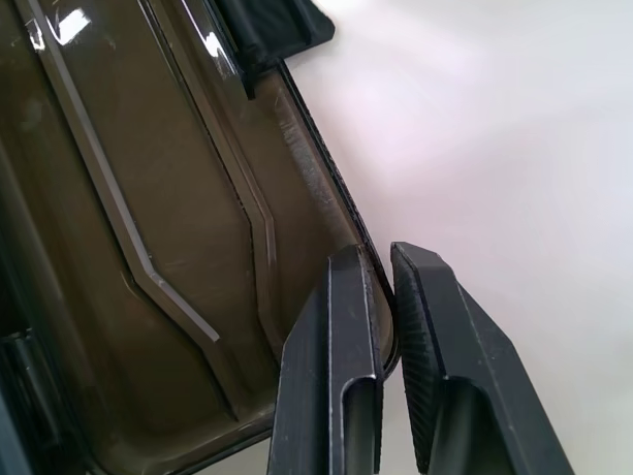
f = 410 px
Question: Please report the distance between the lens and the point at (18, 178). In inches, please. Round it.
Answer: 4 in

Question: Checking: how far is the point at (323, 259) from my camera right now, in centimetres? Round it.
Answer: 10 cm

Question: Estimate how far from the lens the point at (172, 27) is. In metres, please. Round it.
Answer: 0.10 m

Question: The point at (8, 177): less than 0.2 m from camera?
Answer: yes

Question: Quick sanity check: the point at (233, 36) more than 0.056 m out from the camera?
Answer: yes

